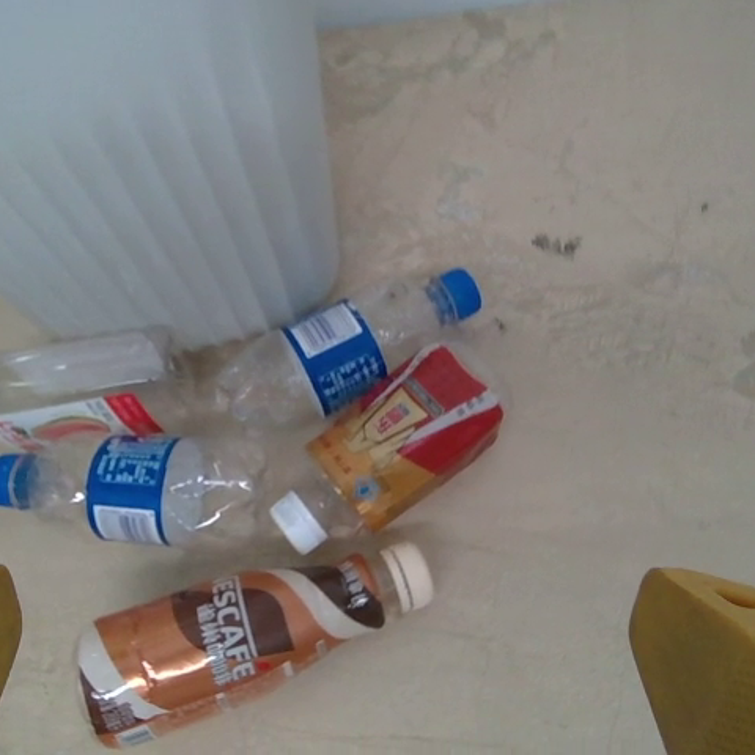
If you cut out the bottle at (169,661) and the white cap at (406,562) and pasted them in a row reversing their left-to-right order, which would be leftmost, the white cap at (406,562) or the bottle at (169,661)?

The white cap.

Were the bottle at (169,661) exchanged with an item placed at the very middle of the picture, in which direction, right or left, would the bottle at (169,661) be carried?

Right.

